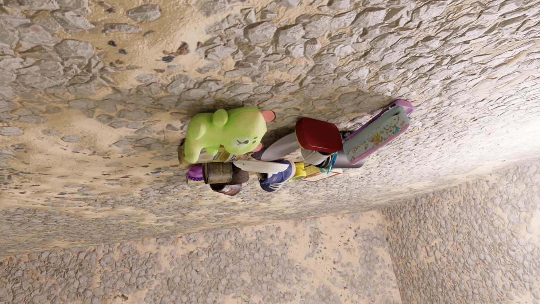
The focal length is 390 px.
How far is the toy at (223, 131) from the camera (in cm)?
89.1
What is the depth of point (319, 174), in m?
1.56
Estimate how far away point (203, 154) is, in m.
1.07
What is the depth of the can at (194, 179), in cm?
136.0
